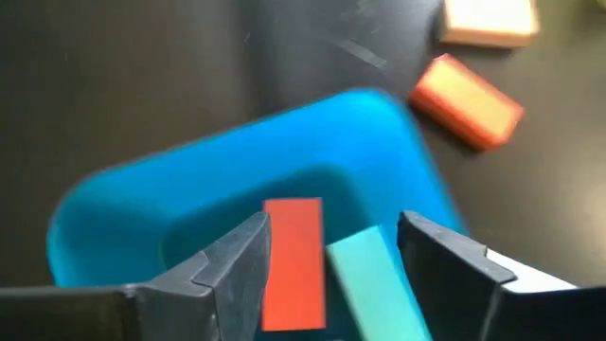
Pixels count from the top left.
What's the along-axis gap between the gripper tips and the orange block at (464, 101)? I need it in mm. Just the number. 85
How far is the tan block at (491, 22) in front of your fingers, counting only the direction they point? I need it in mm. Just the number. 122
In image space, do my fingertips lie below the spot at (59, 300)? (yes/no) no
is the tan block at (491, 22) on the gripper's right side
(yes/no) yes
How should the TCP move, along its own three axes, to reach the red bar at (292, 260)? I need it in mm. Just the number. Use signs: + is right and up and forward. (-18, -30, +19)
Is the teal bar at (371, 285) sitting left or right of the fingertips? right
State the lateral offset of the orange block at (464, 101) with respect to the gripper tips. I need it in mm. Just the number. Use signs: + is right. +79
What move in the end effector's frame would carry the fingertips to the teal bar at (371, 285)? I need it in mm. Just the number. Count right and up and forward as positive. (+18, -44, +18)
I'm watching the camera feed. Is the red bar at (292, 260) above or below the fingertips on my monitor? below
